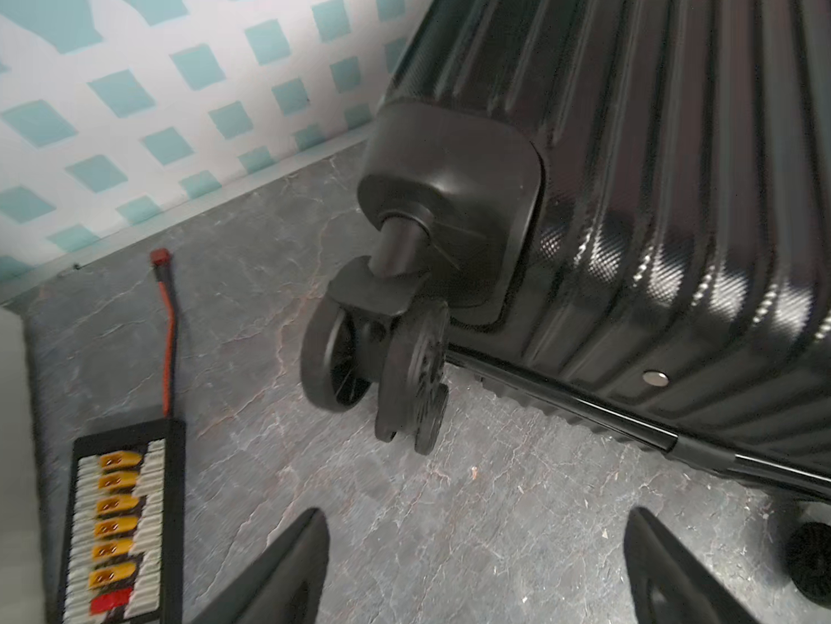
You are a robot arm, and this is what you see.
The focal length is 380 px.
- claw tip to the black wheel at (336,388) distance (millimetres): 72
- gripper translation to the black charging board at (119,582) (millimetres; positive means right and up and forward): -236, -171, 88
